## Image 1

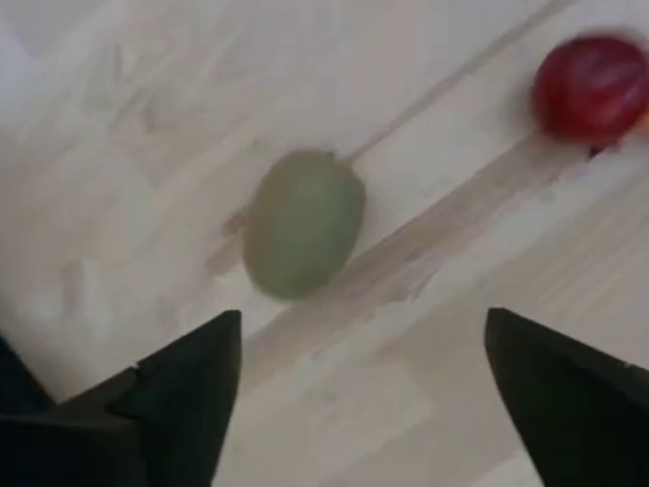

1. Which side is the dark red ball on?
right
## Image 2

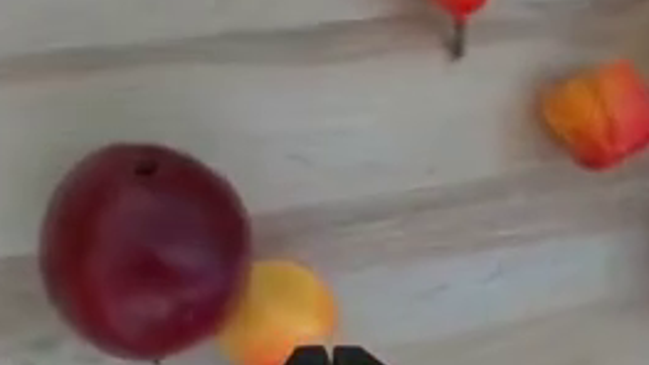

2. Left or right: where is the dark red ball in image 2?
left
